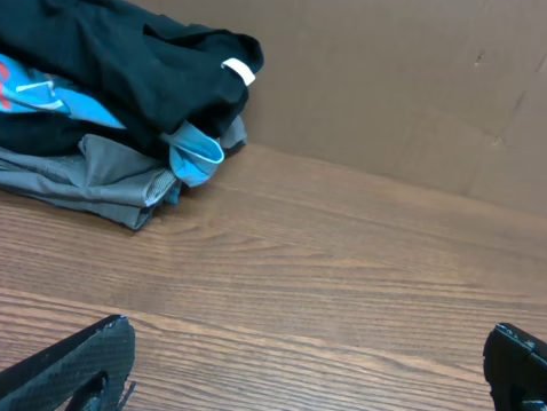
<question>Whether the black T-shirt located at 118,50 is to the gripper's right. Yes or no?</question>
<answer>No</answer>
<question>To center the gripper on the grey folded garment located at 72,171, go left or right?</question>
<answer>It's left for the grey folded garment located at 72,171.</answer>
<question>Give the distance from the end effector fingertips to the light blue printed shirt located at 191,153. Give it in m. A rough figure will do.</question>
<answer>It's 0.29 m.</answer>
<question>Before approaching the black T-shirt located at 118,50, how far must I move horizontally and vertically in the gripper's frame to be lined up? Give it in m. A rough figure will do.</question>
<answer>In gripper coordinates, pointing the fingers straight at the black T-shirt located at 118,50 calls for a shift of 0.16 m left and 0.05 m up.</answer>
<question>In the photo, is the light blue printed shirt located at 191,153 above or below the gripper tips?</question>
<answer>In the photo, the light blue printed shirt located at 191,153 is above the gripper tips.</answer>
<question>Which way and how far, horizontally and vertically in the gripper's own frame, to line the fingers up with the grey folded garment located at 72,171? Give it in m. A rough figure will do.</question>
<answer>To line the gripper up with the grey folded garment located at 72,171 in its own frame, it should move 0.22 m left and 0.05 m down.</answer>
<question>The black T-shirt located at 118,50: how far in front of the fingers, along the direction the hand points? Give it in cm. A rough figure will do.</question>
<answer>Roughly 26 cm.</answer>
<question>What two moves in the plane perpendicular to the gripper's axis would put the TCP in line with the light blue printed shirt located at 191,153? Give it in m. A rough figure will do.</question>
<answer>To center the light blue printed shirt located at 191,153 on the tool axis, the gripper moves 0.11 m left and 0.04 m down.</answer>
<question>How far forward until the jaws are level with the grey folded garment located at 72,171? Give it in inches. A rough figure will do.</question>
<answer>That'd be 9 in.</answer>
